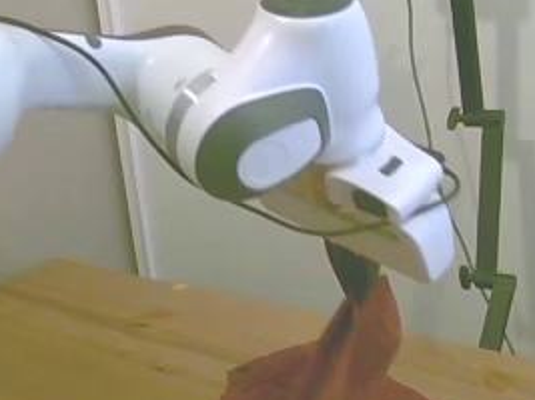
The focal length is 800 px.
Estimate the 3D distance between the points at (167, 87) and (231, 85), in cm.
6.2
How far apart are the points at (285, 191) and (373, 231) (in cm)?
9.9
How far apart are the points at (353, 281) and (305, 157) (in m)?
0.229
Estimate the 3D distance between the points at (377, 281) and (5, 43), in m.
0.449
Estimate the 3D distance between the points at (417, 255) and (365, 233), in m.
0.056
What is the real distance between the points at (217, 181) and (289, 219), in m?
0.209
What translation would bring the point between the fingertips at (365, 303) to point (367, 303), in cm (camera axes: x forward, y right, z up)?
-2.0, -0.3, 0.3
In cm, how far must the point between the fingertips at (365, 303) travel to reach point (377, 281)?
3.8
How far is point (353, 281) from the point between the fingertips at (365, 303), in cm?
4.0
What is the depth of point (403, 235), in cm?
63.0
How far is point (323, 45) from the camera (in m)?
0.565
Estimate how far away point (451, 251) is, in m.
0.652
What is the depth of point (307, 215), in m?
0.732
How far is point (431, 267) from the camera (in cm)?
63.9
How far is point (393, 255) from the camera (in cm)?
67.0
